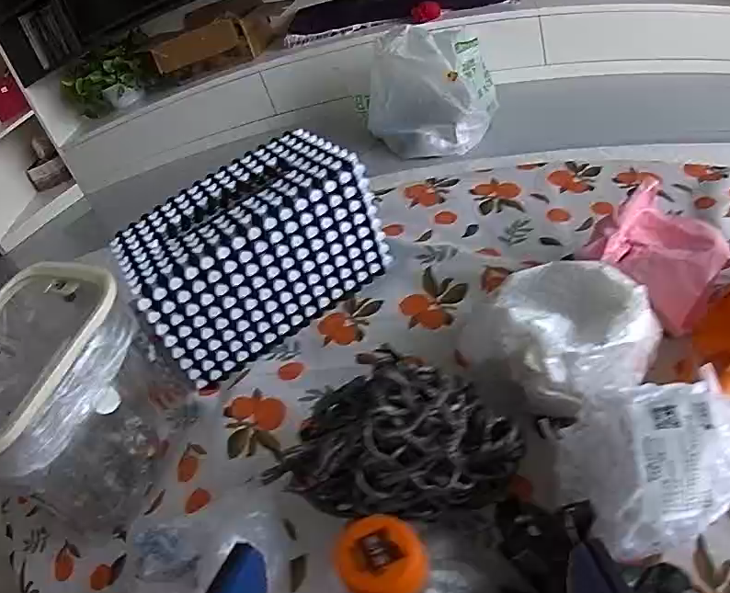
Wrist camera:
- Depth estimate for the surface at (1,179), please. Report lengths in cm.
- 201.0 cm.
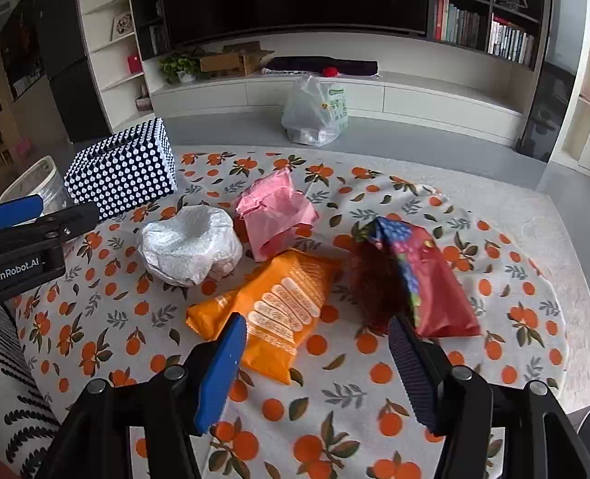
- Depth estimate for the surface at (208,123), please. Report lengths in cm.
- 171.5 cm.
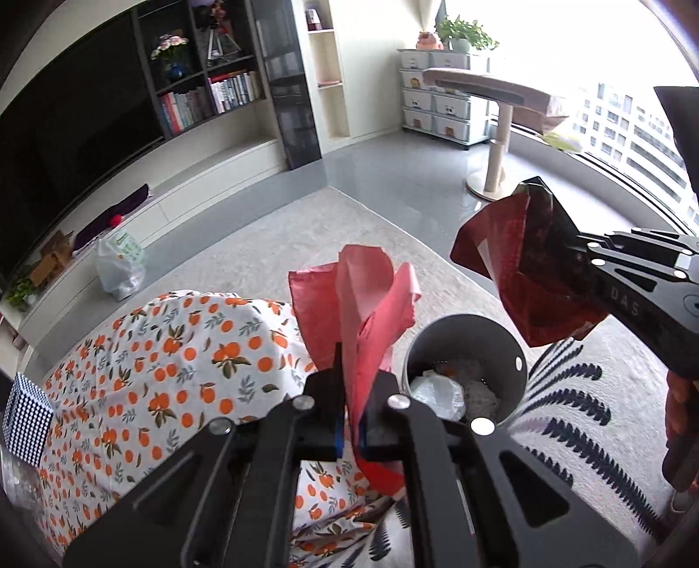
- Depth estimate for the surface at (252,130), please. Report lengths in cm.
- 168.3 cm.
